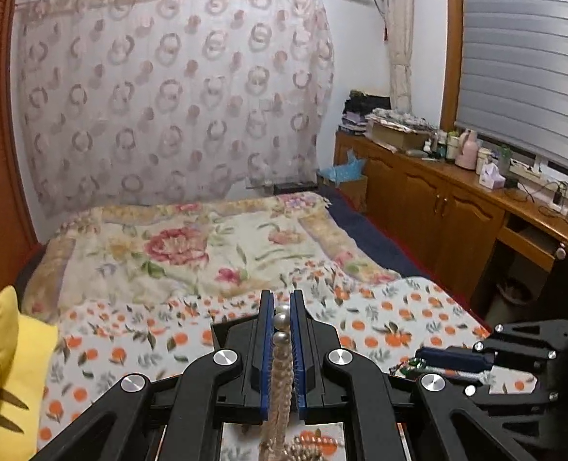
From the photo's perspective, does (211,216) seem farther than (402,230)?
No

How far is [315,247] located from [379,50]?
6.477ft

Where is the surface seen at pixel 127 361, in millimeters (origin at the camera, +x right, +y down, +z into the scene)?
(-216, 182, 343)

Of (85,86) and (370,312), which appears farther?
(85,86)

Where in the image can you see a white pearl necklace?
(277, 385)

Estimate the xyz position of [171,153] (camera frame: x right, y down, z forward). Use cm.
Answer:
(-78.4, -53.5, 193.7)

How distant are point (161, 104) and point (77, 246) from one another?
3.934 feet

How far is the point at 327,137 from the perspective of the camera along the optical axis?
2348 millimetres

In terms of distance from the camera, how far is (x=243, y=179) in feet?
7.336

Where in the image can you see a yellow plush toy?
(1,385)

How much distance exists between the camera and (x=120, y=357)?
0.346 m

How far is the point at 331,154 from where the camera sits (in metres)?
2.424

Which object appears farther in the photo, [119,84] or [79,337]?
[119,84]

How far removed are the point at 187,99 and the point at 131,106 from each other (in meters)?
0.389

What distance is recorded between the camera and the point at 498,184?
1.267 metres

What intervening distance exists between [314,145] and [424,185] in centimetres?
100.9

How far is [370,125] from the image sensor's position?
1987 millimetres

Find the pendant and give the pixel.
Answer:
[413,364]

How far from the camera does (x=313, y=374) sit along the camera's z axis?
0.077 m

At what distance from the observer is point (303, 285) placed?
2.732ft
